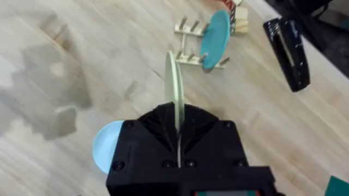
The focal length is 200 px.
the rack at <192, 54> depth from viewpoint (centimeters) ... 41
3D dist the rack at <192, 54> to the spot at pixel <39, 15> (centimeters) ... 33
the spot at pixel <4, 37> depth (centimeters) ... 41
